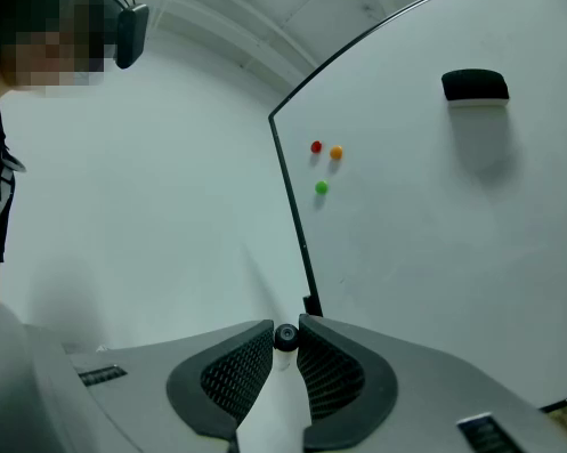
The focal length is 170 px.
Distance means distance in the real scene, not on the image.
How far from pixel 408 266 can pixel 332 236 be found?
0.153 metres

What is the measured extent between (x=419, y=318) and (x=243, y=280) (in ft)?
2.222

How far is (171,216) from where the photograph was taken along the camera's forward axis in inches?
24.63

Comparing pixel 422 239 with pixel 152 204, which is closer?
pixel 422 239

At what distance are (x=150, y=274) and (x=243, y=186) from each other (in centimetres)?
64.4

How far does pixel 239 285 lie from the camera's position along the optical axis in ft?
2.379

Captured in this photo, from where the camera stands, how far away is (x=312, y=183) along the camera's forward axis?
38.9 cm

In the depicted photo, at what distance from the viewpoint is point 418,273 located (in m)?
0.225

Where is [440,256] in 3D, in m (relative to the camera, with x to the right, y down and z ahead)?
(0.236, 0.043, 0.202)

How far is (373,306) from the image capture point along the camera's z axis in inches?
10.66

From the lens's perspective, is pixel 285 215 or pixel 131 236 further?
pixel 285 215

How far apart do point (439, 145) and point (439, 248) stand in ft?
0.536

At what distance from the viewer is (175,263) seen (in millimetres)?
576

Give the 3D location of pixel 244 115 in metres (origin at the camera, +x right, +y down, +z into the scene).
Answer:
(-0.311, -0.883, 1.231)

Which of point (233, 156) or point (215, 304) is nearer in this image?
point (215, 304)

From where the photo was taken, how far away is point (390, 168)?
0.265 metres

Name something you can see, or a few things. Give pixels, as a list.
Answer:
- marker (272, 407)
- black eraser (476, 87)
- whiteboard (471, 237)

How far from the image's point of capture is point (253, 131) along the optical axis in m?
1.231
